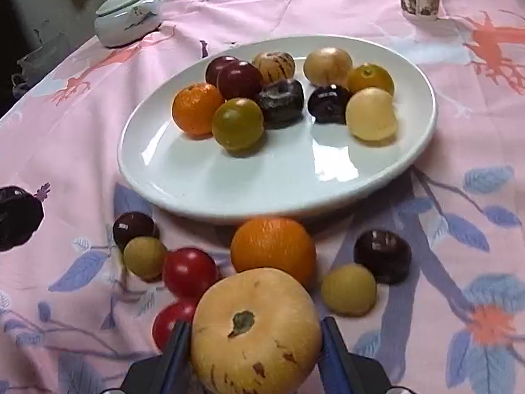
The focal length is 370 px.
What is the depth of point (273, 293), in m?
0.113
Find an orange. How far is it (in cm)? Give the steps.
Pixel: (264, 242)
Endpoints: (232, 238), (316, 257)
Size in the image = sqrt((316 - 232)^2 + (257 - 238)^2) = 86 px
Physical size: about 4.4 cm
Depth = focal length * physical size / size in the image = 370 * 4.4 / 86 = 18.9 cm
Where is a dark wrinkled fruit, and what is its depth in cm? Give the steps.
Pixel: (384, 253)
Endpoints: (370, 270), (400, 237)
Size in the image = sqrt((400 - 370)^2 + (270 - 237)^2) = 45 px
Physical size: about 2.3 cm
Depth = focal length * physical size / size in the image = 370 * 2.3 / 45 = 18.9 cm
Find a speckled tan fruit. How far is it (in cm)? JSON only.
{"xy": [257, 337], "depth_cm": 10.3}
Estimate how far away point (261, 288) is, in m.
0.115
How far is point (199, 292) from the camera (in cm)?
19.4
